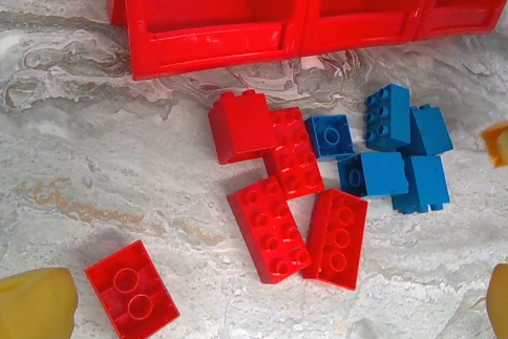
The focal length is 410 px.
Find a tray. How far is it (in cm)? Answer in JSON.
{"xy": [206, 50], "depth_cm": 26.6}
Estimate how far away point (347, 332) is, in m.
0.289
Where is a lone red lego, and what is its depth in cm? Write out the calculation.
Pixel: (132, 294)
Opposite edges: (111, 255), (154, 334)
Size in pixels = √((154 - 111)² + (334 - 255)²) = 90 px
Real size ≈ 4.7 cm
Distance = focal length · real size / size in pixels = 410 · 4.7 / 90 = 21.4 cm
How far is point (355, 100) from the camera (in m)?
0.354
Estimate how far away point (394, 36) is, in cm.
35.1
